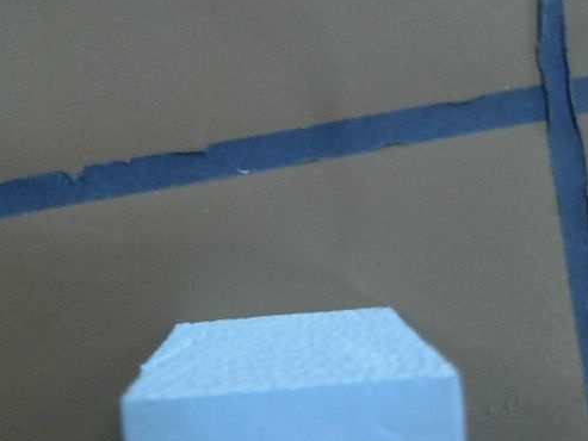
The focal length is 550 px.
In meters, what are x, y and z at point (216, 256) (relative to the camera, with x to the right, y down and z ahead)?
(-0.021, 0.010, 0.152)

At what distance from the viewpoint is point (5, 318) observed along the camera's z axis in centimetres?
15.1

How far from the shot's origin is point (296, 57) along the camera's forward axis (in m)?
0.149

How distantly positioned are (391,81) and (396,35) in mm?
12

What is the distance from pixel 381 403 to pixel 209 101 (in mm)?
90

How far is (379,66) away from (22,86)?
0.096m

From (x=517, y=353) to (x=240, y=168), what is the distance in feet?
0.305

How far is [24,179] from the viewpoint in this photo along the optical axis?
0.486ft

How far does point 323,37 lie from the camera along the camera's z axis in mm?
148

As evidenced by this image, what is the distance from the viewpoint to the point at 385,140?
0.495 ft

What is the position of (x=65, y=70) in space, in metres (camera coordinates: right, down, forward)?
(-0.061, -0.040, 0.146)

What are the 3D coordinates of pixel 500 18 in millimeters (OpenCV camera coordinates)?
(56, -55, 150)

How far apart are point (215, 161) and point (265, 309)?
43mm

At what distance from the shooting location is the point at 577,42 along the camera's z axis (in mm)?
151

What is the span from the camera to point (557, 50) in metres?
0.151

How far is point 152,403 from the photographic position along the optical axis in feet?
0.313

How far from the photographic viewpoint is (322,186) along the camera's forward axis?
0.151 meters

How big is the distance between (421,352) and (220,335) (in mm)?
49
